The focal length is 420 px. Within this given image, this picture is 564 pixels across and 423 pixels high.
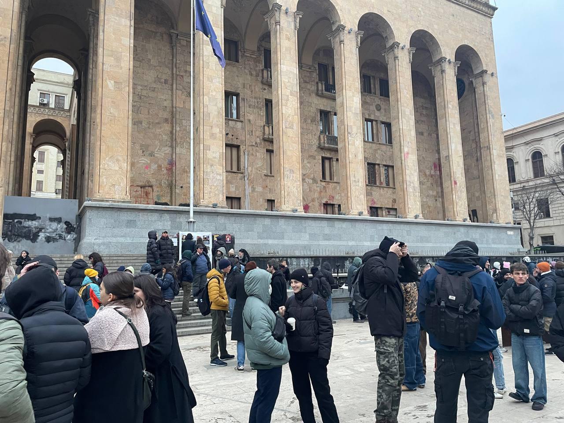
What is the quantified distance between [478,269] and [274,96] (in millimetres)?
18073

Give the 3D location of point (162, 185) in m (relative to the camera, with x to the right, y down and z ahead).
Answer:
(-6.58, -1.45, 23.00)

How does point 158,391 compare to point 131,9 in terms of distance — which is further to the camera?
point 131,9

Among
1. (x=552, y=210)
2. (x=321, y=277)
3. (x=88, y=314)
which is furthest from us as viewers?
(x=552, y=210)

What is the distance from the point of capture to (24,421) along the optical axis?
229 centimetres

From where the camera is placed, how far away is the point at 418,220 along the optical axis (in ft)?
78.2

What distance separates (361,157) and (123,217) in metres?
12.5

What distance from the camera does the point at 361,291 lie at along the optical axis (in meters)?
5.16

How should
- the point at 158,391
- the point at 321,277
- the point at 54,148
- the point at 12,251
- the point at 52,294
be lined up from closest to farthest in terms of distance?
the point at 52,294, the point at 158,391, the point at 321,277, the point at 12,251, the point at 54,148

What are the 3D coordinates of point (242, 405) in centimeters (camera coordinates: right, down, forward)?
(-54, 267, 573)

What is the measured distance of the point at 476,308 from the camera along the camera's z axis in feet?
12.7

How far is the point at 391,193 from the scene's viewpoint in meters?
30.8

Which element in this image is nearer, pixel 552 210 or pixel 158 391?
pixel 158 391

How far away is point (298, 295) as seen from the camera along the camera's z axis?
498cm

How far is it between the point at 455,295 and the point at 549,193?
4384 centimetres

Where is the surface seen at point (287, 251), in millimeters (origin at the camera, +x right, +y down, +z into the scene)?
(240, 1908, 19703)

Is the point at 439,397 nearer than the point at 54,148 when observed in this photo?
Yes

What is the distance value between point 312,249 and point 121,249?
880 centimetres

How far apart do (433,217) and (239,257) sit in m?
22.7

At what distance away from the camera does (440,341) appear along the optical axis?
3973 millimetres

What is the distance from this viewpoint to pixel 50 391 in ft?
8.25

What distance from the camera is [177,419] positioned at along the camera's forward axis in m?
3.43

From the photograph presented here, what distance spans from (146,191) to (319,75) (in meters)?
14.8
